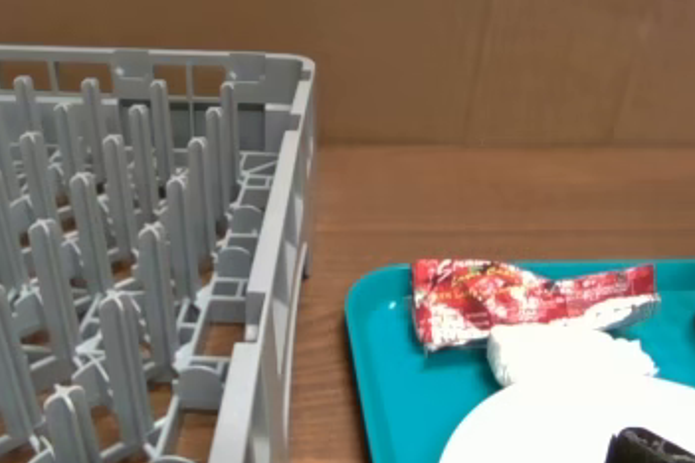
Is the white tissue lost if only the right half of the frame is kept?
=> No
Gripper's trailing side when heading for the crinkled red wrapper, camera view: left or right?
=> Left
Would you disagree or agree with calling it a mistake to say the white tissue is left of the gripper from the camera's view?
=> Agree
